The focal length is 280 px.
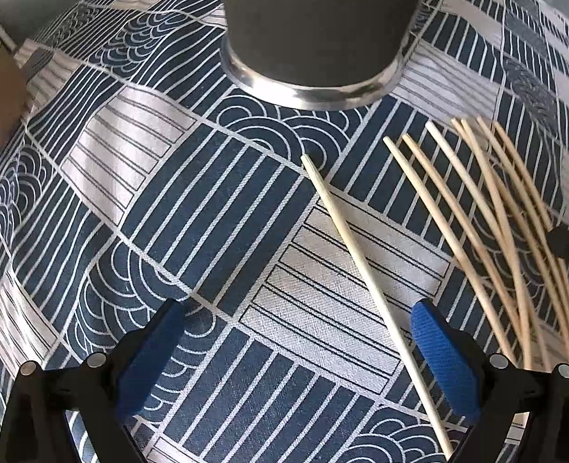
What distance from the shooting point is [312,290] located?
11.8 cm

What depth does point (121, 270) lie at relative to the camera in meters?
0.12

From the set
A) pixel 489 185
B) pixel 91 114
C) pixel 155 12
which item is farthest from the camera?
pixel 155 12

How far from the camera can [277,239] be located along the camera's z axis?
123 mm

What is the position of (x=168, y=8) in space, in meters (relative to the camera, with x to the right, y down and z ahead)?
(-0.102, -0.188, 0.168)

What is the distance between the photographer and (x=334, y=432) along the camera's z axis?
0.337 ft

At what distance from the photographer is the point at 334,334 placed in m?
0.11

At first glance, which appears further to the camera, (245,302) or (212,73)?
(212,73)

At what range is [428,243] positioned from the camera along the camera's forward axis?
122 mm

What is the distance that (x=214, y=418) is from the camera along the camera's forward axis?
105 millimetres

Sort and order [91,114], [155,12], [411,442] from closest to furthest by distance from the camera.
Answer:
[411,442], [91,114], [155,12]

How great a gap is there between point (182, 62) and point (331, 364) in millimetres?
191

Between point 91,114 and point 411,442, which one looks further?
point 91,114

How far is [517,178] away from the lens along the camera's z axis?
0.13m

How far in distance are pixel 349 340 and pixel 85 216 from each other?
148mm

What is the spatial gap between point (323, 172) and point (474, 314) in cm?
10.5

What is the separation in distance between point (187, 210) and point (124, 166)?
4.9cm

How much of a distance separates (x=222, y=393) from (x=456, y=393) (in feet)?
0.31

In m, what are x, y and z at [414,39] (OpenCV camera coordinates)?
(0.094, -0.141, 0.155)

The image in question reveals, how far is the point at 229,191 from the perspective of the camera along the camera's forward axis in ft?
0.42

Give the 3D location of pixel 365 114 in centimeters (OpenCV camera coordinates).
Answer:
(4.4, -6.3, 13.8)
